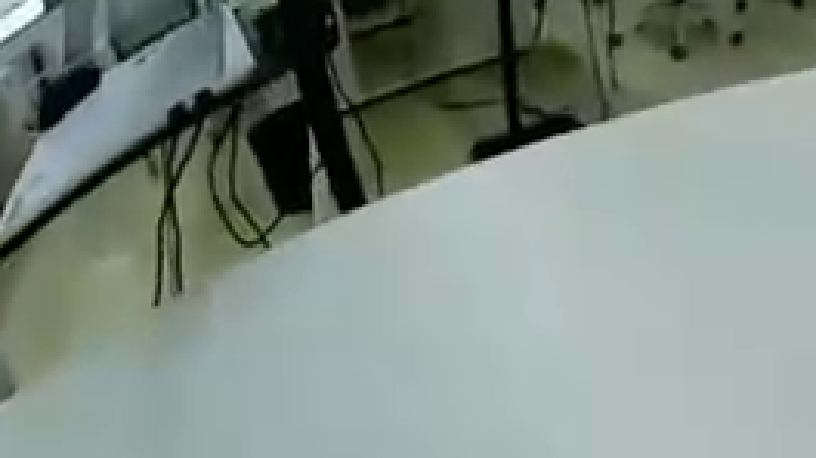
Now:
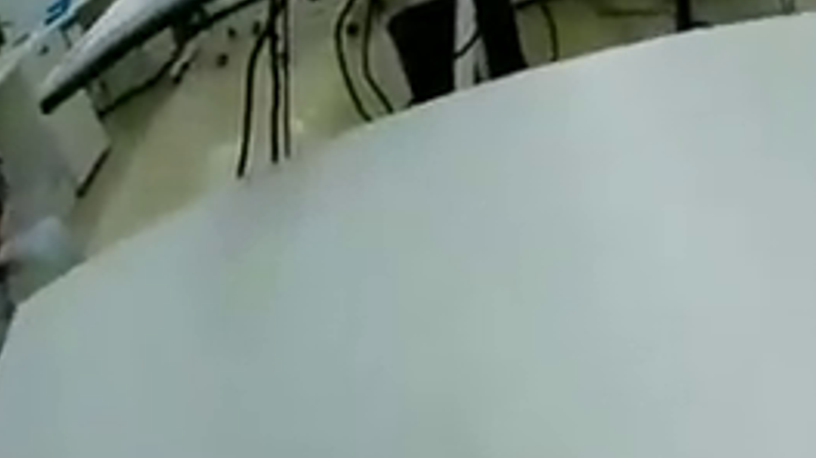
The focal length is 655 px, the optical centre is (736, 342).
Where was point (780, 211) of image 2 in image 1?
[518, 306]
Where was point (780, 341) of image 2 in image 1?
[511, 392]
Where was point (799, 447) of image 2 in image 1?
[518, 453]
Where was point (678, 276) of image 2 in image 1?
[451, 358]
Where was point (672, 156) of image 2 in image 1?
[451, 274]
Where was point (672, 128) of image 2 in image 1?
[452, 252]
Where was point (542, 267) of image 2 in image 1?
[369, 361]
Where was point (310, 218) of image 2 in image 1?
[214, 339]
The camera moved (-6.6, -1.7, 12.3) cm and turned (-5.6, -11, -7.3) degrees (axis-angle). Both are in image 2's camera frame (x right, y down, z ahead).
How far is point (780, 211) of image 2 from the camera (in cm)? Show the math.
In image 1: (518, 306)
Lens distortion: too large to triangulate
Depth by eye ≈ 25.0 cm
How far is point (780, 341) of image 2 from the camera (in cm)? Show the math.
In image 1: (511, 392)
Lens distortion: too large to triangulate
Depth by eye ≈ 21.0 cm
